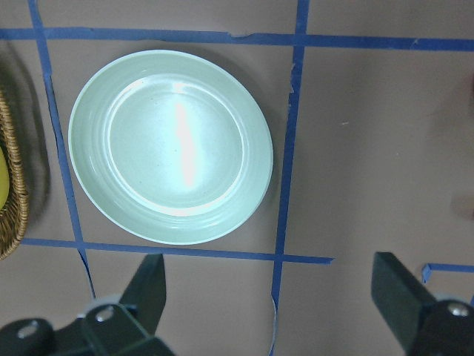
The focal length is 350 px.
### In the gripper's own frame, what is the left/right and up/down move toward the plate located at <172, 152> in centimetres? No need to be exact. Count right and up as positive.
(-9, +2)

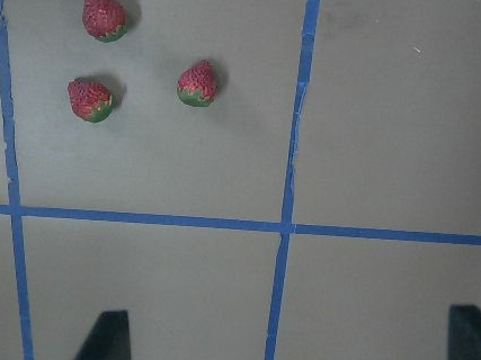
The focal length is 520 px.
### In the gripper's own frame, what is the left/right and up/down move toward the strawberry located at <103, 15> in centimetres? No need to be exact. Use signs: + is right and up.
(-12, +12)

